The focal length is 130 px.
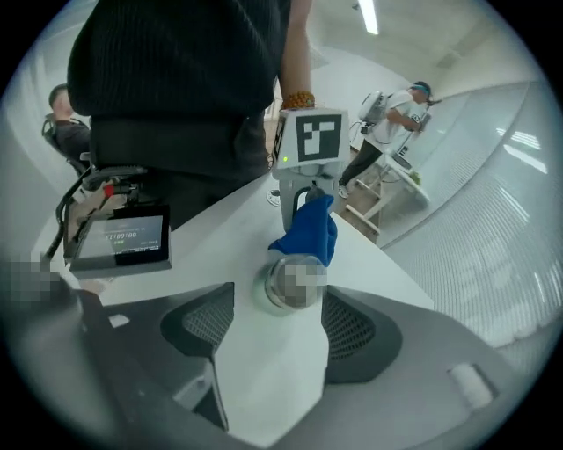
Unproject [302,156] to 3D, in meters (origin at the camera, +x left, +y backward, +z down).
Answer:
(-0.024, -0.140, -0.071)

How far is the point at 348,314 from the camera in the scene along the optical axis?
5.8 centimetres

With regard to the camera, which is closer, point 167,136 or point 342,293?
point 342,293

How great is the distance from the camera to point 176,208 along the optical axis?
0.20m

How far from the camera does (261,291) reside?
0.21m

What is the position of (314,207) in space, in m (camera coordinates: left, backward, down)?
(-0.048, -0.185, -0.017)

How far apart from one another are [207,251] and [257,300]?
0.12 metres

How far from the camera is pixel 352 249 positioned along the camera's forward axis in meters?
0.32

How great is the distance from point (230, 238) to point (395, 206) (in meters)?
2.06

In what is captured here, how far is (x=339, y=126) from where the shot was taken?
0.12 meters

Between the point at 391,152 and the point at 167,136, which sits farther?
the point at 391,152

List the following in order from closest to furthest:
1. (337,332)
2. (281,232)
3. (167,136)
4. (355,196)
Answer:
(337,332) < (167,136) < (281,232) < (355,196)

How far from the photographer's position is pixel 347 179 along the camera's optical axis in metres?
1.69

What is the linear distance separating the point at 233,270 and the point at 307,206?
167mm

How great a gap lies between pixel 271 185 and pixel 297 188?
18.5 cm

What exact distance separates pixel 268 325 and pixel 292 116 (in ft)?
0.94

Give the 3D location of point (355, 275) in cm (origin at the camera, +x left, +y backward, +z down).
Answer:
(-17.7, -27.5, 13.0)

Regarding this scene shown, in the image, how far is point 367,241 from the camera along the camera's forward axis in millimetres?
344

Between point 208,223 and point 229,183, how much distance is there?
3.92 inches

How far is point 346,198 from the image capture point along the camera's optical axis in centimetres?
176.9

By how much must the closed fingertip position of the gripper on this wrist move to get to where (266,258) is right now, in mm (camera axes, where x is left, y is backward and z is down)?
(20, -141, 21)

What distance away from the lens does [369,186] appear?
2066mm

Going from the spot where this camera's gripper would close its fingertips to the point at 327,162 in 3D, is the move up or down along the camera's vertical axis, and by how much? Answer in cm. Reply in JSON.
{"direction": "up", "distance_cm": 12.4}

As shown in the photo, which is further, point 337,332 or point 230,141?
point 230,141

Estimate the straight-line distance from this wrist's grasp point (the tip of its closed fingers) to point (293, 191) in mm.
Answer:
135

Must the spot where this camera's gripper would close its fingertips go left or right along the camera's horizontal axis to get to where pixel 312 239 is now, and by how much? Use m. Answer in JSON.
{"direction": "right", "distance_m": 0.053}

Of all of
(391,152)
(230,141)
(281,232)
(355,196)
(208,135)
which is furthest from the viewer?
(355,196)
